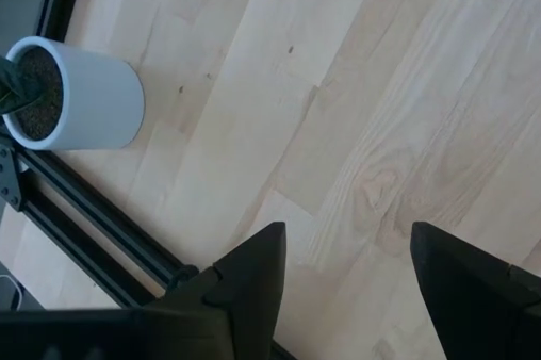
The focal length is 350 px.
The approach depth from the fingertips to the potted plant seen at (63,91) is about 19 cm.
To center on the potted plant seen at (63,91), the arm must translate left.
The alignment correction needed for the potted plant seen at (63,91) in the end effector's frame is 22 cm left and 3 cm up.
